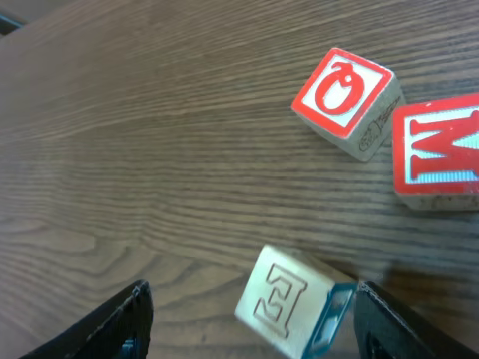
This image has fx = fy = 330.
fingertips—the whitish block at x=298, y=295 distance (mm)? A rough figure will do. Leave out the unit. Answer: 26
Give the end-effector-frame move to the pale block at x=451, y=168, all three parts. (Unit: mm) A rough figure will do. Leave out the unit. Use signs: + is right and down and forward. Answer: [+60, -34, +18]
